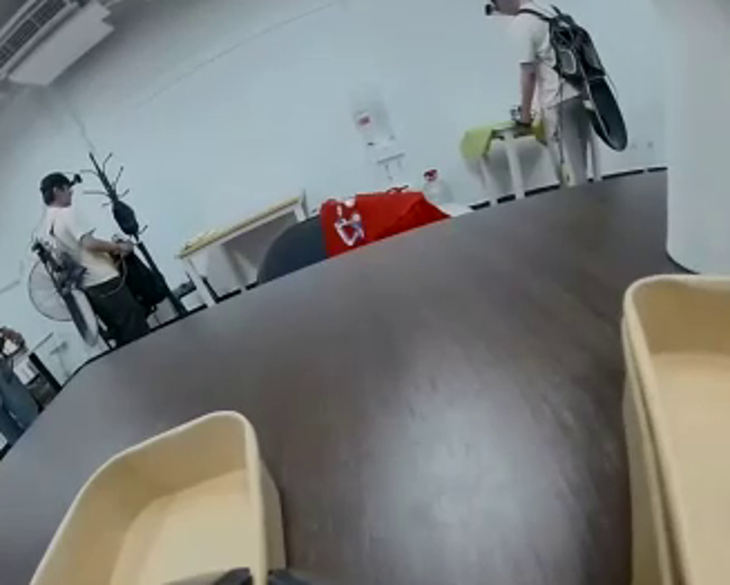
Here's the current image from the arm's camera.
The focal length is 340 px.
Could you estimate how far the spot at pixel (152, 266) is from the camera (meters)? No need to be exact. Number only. 2.35
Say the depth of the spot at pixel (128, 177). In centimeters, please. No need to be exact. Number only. 277
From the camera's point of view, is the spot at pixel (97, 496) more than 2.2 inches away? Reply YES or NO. YES
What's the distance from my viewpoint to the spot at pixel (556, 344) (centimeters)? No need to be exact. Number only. 21
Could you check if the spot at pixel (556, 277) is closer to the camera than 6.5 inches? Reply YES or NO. NO
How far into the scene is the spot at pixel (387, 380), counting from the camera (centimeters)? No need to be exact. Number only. 22
